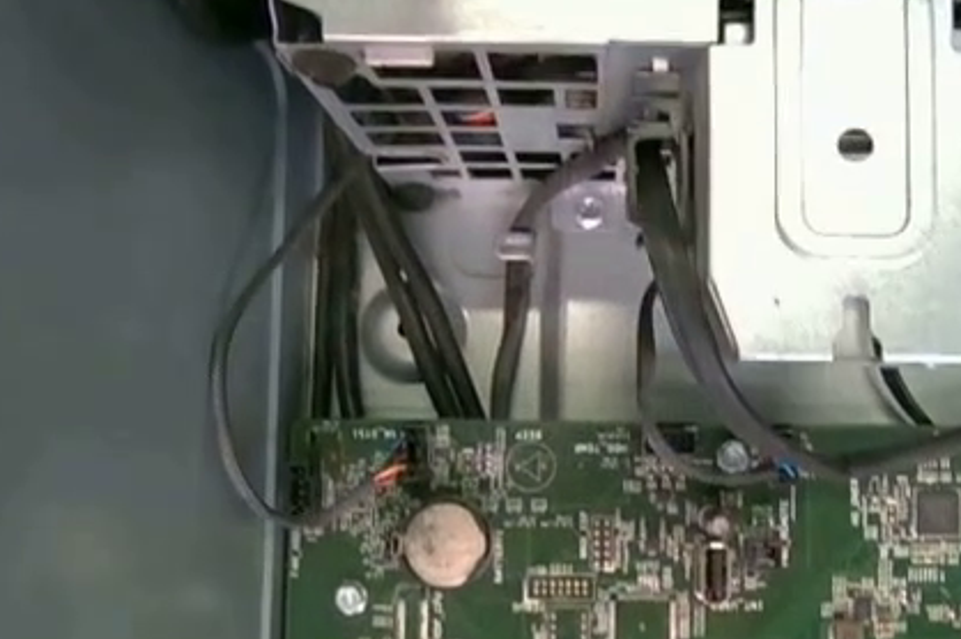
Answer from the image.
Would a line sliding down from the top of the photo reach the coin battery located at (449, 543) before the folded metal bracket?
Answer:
No.
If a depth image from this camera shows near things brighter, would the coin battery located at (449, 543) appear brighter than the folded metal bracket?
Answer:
No.
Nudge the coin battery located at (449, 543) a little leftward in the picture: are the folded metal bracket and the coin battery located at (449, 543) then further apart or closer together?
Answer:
Further apart.
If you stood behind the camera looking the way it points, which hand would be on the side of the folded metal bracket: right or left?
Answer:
Right.
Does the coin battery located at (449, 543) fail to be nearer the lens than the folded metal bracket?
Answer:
Yes.
